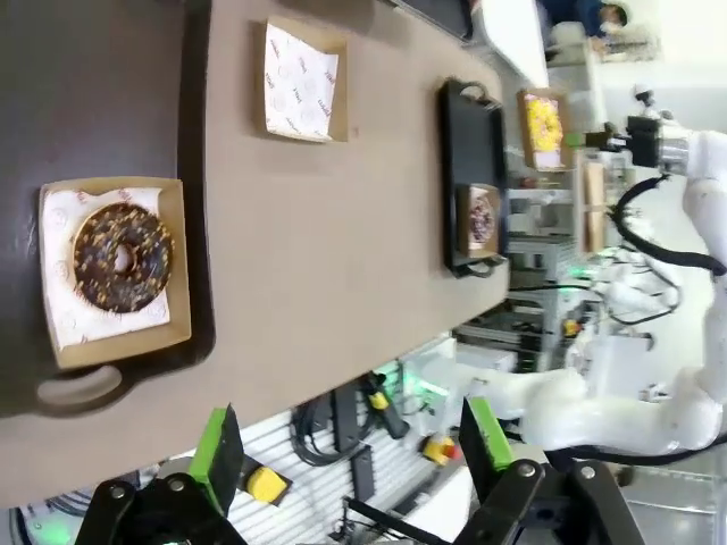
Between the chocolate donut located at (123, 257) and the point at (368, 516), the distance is six hundred eighteen millimetres.
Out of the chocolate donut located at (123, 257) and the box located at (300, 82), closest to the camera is the chocolate donut.
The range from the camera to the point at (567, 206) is two thousand four hundred forty-seven millimetres.
